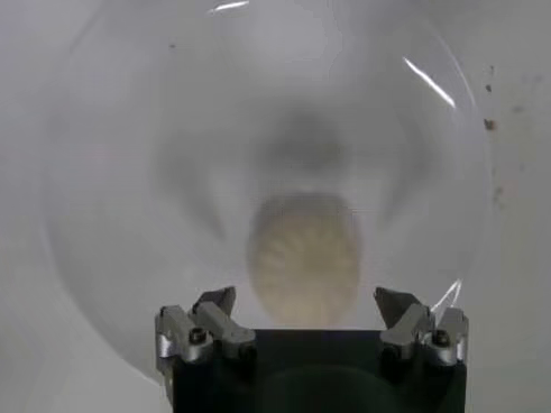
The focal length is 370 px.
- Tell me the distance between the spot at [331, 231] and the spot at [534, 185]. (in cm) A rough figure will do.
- 19 centimeters
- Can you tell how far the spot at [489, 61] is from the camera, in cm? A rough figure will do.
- 30 centimeters
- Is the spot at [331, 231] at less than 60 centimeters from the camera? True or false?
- True
